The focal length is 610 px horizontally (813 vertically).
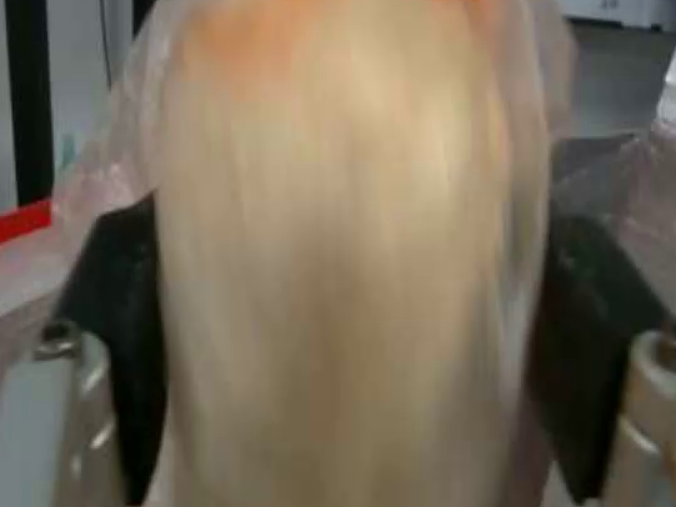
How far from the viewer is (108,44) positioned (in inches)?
45.73

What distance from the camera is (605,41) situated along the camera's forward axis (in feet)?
9.11

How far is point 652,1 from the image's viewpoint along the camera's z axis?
2.63 meters

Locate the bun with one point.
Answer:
(342,261)

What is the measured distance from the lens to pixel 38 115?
797mm
